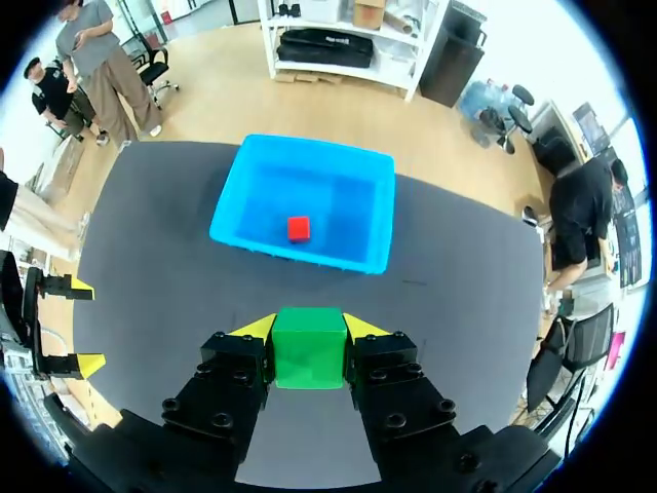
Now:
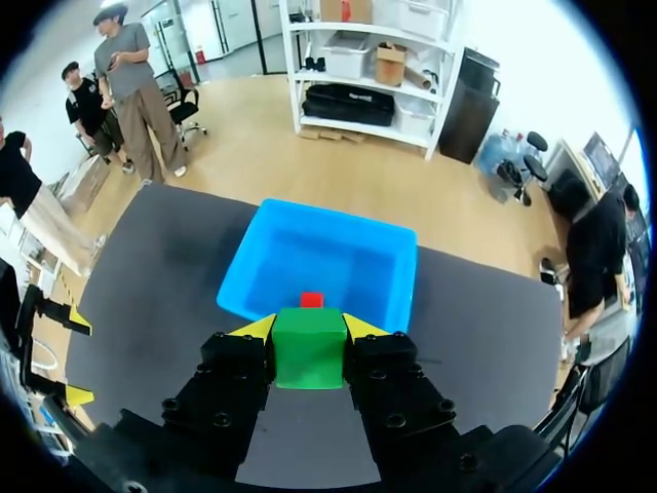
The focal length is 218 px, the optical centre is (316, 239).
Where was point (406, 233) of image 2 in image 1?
[385, 160]
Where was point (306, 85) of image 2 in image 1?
[280, 31]
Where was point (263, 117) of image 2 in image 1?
[236, 66]
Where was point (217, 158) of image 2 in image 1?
[191, 111]
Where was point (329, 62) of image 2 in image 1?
[304, 8]
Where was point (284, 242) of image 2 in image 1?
[269, 175]
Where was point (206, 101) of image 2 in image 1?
[176, 58]
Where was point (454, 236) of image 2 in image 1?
[435, 174]
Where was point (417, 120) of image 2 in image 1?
[397, 63]
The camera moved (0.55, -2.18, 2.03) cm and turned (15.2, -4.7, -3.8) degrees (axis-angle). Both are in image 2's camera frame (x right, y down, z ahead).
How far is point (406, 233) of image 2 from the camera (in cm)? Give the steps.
Match in image 1: (385, 160)
Lens distortion: too large to triangulate
Depth ~ 27.7 cm
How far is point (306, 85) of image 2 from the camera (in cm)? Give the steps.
Match in image 1: (280, 31)
Lens distortion: too large to triangulate
Depth ~ 153.1 cm
